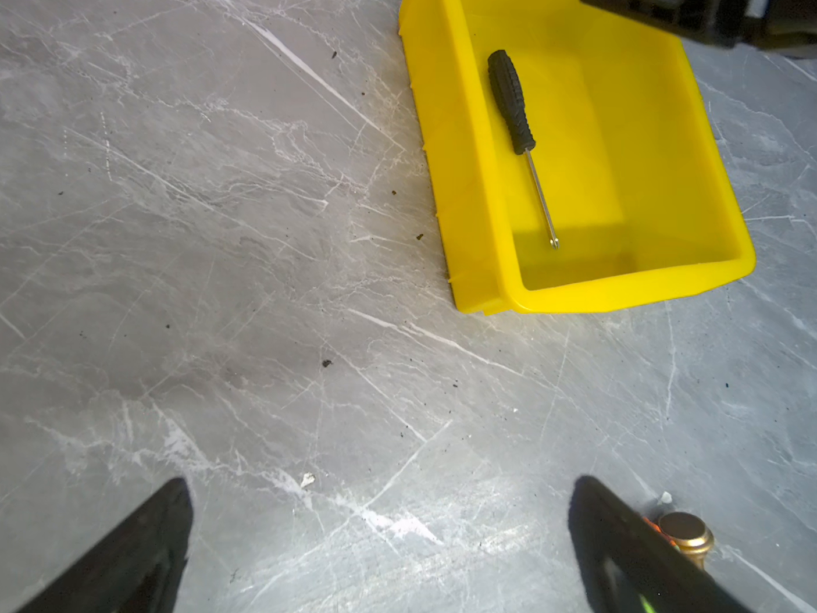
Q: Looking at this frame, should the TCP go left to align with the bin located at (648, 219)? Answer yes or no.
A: no
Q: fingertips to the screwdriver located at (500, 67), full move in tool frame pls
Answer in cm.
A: 8.4 to the right, 8.8 up and 27.1 forward
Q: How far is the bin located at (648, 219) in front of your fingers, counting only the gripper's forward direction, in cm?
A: 22.0
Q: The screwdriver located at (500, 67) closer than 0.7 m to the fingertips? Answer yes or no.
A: yes
